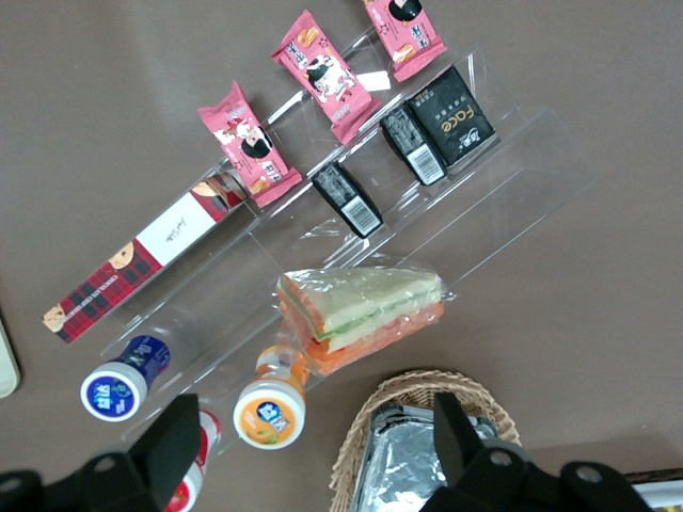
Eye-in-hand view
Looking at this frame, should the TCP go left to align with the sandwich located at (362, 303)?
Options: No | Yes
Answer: No
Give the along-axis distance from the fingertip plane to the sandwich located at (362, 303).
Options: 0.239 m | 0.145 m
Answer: 0.145 m
